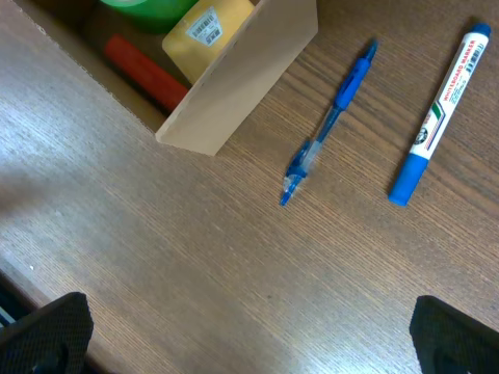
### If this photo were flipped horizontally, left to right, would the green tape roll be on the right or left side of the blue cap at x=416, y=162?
Right

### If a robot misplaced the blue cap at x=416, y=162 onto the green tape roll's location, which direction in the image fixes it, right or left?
Right

